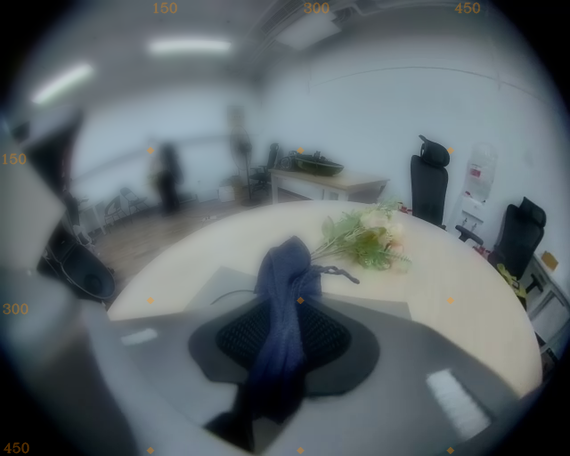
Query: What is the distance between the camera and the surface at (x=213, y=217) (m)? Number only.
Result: 2.19
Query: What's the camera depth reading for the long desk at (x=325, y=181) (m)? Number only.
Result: 0.92
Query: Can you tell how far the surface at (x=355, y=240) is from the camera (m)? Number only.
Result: 0.23
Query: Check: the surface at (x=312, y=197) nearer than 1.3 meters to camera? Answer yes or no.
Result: No
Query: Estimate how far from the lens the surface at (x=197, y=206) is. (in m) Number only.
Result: 2.67
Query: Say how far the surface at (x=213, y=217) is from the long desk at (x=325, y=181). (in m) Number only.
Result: 2.02
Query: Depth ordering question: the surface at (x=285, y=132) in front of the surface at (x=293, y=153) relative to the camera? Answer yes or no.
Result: No
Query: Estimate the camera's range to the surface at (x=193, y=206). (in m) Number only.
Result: 2.64
